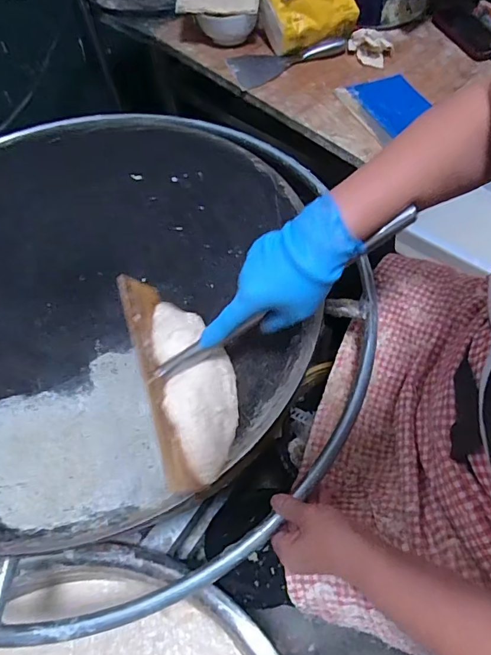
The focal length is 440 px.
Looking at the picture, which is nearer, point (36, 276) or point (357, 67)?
point (36, 276)

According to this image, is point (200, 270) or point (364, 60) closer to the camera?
point (200, 270)

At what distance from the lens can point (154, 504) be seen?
1.437ft

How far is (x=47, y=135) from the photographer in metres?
0.705

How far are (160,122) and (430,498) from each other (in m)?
0.669

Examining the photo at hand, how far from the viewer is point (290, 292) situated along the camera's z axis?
1.212 ft

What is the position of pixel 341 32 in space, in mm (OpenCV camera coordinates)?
(178, -534, 759)

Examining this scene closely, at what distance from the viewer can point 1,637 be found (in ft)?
1.453

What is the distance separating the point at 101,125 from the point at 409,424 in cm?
64.3

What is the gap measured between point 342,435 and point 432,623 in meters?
0.205

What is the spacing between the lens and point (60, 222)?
0.622m

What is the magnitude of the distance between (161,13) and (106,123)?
389mm

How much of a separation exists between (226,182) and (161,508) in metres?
0.422

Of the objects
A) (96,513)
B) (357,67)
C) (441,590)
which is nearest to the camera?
(441,590)

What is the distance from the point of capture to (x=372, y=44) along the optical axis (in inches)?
29.98

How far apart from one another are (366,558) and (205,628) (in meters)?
0.331

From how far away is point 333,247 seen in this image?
1.151 ft

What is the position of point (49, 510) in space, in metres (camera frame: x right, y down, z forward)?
(-0.174, 0.169, 0.448)

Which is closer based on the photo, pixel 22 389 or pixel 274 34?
pixel 22 389

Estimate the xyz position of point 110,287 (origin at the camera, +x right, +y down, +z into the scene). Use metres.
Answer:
(-0.154, -0.049, 0.559)

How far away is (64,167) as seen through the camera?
66.3 cm

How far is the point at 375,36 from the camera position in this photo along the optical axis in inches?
30.10

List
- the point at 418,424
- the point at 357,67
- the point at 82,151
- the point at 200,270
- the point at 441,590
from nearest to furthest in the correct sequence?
the point at 441,590 < the point at 418,424 < the point at 200,270 < the point at 82,151 < the point at 357,67
